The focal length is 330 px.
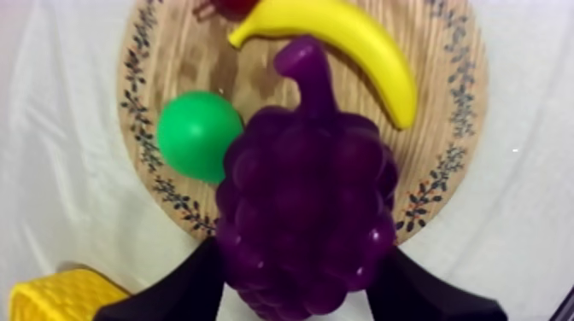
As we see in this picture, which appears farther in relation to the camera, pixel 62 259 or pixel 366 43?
pixel 62 259

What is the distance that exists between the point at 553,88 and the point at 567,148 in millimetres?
59

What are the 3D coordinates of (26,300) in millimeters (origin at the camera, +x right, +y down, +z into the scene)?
(-295, 156, 264)

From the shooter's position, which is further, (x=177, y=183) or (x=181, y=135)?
(x=177, y=183)

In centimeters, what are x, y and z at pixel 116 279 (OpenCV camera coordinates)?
(-21.6, 14.7, 36.1)

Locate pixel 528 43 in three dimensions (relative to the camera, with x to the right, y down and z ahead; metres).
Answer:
(0.211, -0.105, 0.217)

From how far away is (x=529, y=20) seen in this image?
213 mm

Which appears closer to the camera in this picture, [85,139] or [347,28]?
[347,28]

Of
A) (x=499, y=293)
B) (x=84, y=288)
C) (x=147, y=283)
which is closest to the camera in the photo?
(x=499, y=293)

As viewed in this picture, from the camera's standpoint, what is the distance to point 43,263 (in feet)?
1.309

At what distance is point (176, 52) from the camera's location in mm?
284

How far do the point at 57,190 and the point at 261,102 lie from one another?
0.304 metres

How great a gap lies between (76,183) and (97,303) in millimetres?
149

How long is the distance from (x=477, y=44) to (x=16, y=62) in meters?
0.558

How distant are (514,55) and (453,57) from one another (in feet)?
0.206

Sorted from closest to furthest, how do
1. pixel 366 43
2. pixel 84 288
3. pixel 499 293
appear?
pixel 366 43, pixel 499 293, pixel 84 288

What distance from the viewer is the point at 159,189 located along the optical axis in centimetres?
30.7

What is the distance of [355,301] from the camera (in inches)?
11.69

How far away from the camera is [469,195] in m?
0.256

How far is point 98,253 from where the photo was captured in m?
0.360

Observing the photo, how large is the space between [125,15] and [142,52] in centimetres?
5.4

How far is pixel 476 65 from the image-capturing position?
0.225m

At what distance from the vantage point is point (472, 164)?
25.0cm
